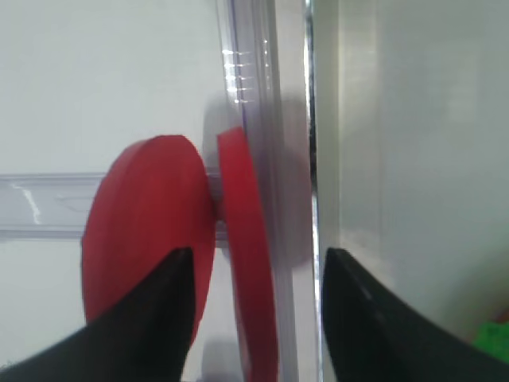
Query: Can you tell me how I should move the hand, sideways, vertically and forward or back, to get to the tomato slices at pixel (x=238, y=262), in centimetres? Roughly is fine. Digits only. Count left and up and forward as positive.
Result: (+1, +1, -2)
